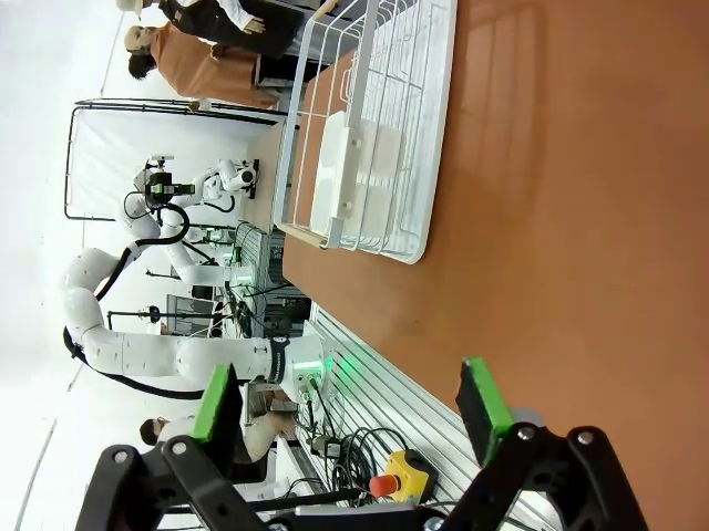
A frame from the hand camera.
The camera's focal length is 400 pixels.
Operator: Find the distance between the point at (267, 226) and the camera. Answer in a sentence.
Robot: The depth is 2.15 m.
Operator: What is the depth value of the point at (23, 344)? Tell me briefly.
Robot: 3.10 m, roughly.
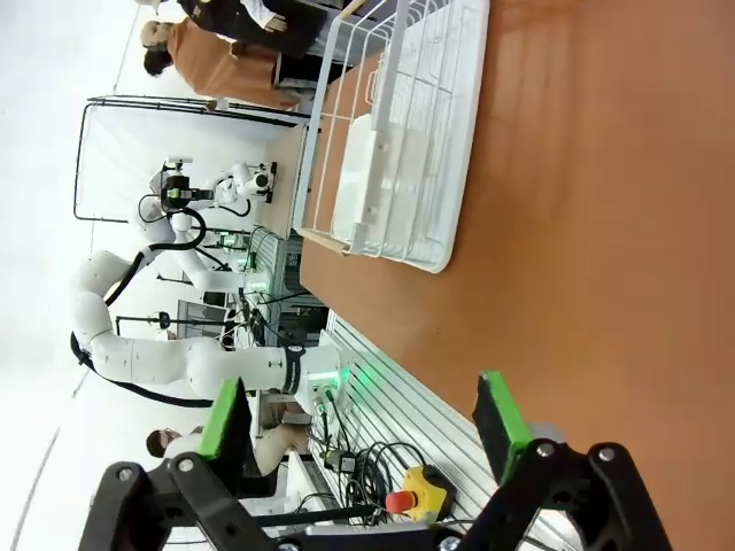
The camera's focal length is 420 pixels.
Operator: Find the distance between the point at (727, 285) and the camera. Answer in a sentence.
Robot: The depth is 0.22 m.
Operator: What is the depth value of the point at (705, 215)? Tell me briefly.
Robot: 0.24 m, roughly.
